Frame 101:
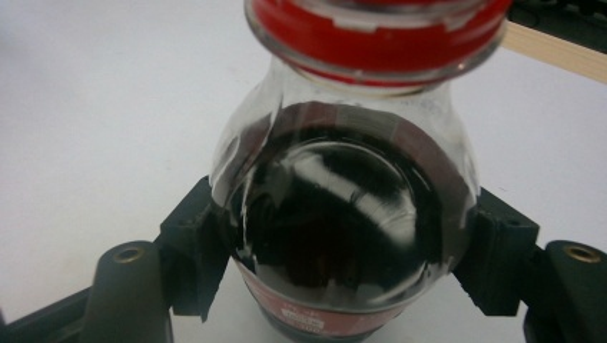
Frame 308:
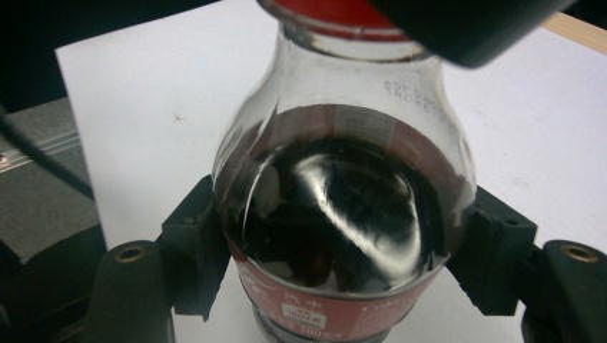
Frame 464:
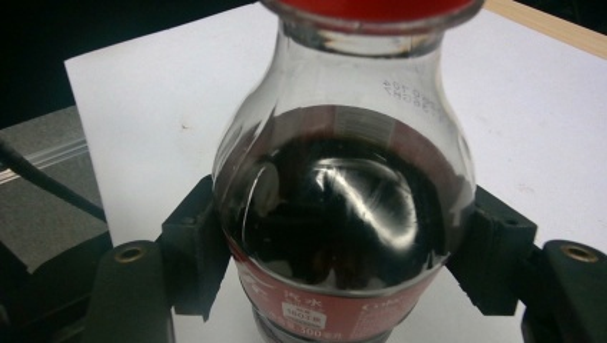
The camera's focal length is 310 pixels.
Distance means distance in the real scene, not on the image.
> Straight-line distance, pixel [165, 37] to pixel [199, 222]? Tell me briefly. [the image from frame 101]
Close to 11.3 in.
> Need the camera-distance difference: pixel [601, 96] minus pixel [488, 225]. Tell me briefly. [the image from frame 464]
8.7 in farther.
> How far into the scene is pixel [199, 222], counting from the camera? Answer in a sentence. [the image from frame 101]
That's 2.9 in.
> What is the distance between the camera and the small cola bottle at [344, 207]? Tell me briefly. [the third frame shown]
2.4 in or so.
